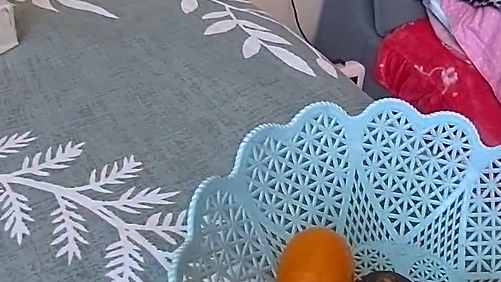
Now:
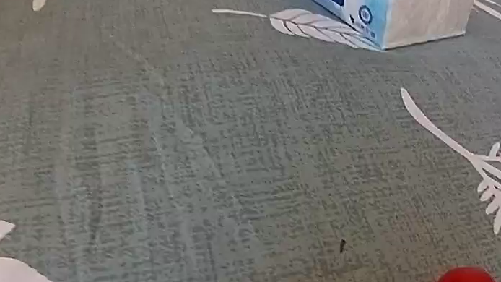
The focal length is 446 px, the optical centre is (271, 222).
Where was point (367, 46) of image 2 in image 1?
out of view
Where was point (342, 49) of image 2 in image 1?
out of view
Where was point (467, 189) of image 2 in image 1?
out of view
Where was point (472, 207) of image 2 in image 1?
out of view
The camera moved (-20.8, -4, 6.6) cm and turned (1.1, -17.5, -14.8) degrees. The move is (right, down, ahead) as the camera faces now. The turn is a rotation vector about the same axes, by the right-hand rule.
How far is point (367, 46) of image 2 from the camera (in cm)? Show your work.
Same point in image 1: out of view, so can't triangulate
Depth by eye: about 25.5 cm
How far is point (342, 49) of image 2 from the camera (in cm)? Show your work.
Same point in image 1: out of view, so can't triangulate
Depth by eye: about 24.6 cm
